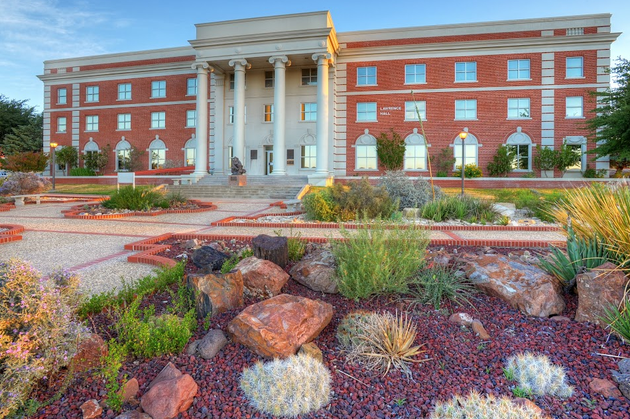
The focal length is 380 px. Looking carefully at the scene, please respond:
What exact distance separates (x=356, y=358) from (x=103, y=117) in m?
36.7

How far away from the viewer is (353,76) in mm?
27510

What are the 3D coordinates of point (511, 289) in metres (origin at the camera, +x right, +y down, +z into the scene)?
(2.19, 0.89, 4.18)

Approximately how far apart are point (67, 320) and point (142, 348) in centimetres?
65

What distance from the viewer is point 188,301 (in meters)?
4.11

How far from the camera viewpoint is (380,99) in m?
27.3

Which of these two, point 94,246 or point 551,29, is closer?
point 94,246

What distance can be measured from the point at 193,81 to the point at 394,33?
16.4m

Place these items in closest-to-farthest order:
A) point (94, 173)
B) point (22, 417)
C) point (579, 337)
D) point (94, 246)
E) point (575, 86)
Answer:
point (22, 417) < point (579, 337) < point (94, 246) < point (575, 86) < point (94, 173)

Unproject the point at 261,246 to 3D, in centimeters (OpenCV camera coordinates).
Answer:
(-72, 50, 510)

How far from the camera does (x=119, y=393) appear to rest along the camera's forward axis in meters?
2.72

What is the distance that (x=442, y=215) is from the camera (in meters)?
11.0

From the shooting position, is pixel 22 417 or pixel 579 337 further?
pixel 579 337

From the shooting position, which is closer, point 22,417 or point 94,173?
point 22,417

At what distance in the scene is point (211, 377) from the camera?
3019 mm

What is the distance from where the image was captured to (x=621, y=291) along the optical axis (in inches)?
144

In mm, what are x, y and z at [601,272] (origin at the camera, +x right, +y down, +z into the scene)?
(2852, 629, 3721)

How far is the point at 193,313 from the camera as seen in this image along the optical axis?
384cm

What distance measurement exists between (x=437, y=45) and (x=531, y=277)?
25815 mm

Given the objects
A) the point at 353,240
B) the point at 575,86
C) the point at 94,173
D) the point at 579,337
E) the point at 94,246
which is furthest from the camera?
the point at 94,173

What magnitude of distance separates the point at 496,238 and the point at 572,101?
23.4 metres

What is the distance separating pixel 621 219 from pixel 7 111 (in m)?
56.3

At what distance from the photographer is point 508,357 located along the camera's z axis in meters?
3.26
